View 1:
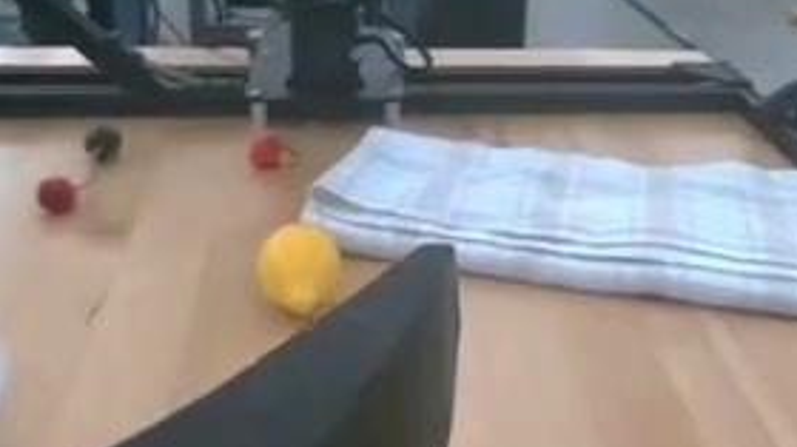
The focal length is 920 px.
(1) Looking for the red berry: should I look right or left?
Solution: left
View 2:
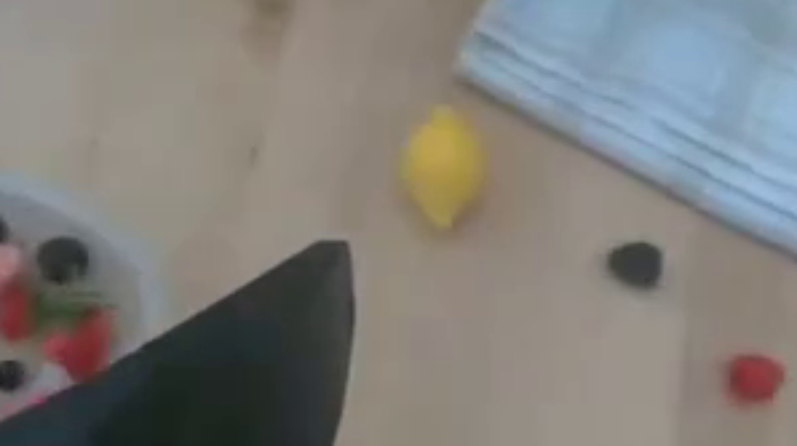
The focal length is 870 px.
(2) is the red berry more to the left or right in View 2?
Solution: right
